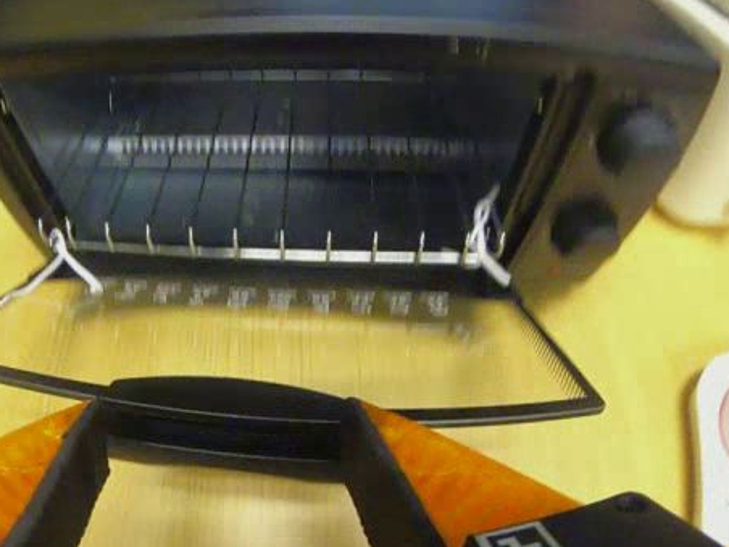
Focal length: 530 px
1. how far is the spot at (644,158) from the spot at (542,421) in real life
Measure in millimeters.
Approximately 170 mm
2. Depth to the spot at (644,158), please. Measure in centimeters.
Approximately 20.2 cm
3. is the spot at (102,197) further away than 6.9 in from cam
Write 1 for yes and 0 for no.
1
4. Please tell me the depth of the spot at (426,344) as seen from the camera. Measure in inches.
Approximately 12.3 in
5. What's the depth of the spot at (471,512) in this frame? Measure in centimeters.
Approximately 9.7 cm
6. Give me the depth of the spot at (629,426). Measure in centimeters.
Approximately 27.9 cm
